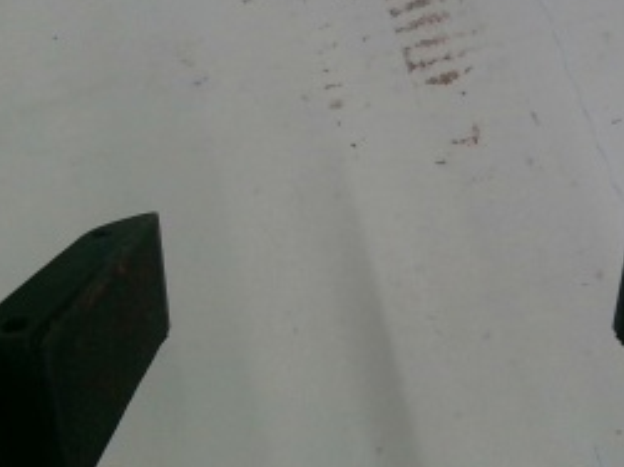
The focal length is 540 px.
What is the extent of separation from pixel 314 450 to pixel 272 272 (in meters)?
0.075

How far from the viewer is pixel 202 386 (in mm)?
230

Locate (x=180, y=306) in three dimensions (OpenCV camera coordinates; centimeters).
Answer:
(-5.7, 3.1, 23.9)

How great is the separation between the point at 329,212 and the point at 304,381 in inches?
2.90

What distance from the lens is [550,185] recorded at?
242 millimetres

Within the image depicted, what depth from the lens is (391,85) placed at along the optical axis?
25.8 centimetres

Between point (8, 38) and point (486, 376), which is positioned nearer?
point (486, 376)

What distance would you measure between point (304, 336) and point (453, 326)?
6.4 centimetres

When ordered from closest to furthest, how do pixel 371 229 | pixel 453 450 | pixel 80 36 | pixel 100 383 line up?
pixel 100 383
pixel 453 450
pixel 371 229
pixel 80 36

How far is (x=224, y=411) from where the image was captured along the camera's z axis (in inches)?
8.94

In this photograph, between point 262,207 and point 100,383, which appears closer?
point 100,383

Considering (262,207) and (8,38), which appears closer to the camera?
(262,207)

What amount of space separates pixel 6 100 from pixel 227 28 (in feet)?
0.372

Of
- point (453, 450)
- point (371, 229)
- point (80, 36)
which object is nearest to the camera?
point (453, 450)

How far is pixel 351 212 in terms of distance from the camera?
24.4 cm

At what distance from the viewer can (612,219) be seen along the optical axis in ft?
0.776

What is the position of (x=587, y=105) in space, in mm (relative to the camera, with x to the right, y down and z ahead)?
(133, -62, 251)

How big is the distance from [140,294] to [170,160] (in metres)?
0.177

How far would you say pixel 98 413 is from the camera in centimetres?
7.6

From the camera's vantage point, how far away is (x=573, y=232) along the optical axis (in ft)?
0.776

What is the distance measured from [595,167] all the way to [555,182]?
21mm

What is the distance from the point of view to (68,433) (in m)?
0.068

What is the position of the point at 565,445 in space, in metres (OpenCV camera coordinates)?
(0.102, 0.086, 0.216)
